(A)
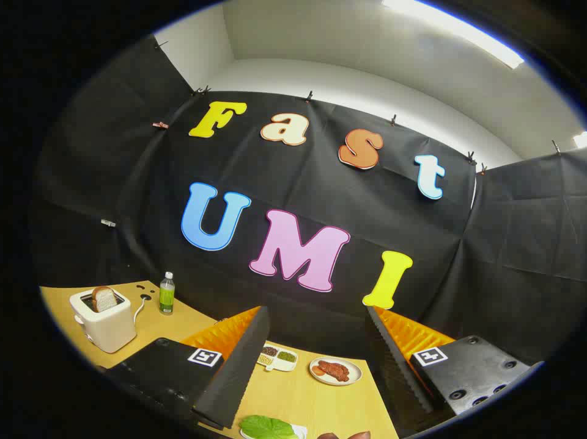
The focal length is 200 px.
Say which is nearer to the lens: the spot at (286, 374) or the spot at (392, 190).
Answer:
spot at (286, 374)
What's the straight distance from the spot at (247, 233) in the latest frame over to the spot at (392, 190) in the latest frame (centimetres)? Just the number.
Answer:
65.4
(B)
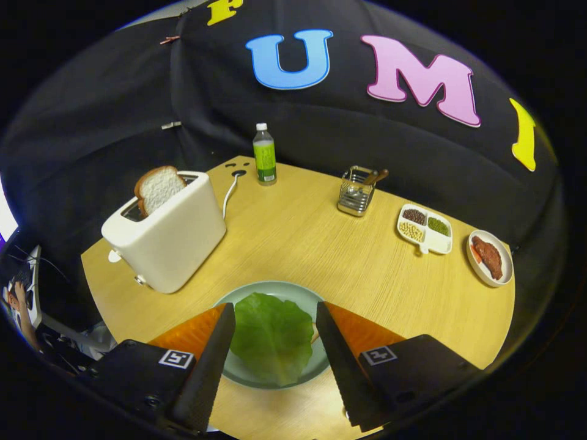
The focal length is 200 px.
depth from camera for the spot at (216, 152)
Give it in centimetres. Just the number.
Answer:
88.3
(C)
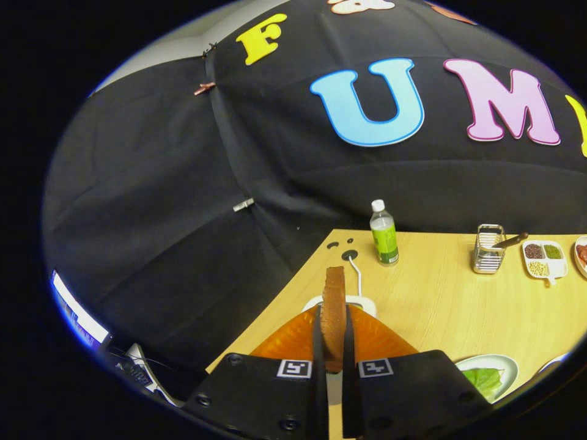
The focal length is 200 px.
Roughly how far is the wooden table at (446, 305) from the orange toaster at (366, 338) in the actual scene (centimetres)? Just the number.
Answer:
37.1
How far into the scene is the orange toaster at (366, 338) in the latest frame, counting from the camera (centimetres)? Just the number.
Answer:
8.3
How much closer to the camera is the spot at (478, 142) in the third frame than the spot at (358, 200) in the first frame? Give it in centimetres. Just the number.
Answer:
48.3
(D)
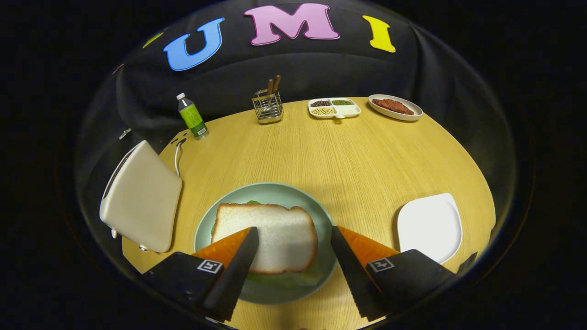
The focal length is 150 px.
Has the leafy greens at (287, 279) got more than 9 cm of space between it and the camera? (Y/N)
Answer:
Y.
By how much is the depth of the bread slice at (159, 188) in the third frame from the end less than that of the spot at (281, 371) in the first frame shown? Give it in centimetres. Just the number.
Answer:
21.8
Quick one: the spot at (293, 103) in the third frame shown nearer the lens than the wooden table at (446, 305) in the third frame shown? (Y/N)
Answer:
N.
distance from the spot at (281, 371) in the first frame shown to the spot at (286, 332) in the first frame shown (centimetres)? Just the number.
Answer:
25.0
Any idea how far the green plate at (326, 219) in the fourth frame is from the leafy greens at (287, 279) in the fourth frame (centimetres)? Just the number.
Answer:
9.8
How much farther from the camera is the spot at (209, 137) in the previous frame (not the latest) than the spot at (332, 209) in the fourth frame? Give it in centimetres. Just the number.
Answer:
55.5
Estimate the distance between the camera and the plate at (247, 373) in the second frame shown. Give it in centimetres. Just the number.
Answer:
18.1
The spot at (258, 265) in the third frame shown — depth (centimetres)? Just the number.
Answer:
88.8
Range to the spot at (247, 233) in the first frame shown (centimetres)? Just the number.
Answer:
80.3
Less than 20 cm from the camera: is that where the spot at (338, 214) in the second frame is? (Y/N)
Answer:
N.
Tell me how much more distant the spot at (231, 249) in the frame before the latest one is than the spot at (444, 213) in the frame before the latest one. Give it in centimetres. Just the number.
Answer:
32.7
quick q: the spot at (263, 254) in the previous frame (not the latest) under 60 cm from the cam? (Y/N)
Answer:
N.
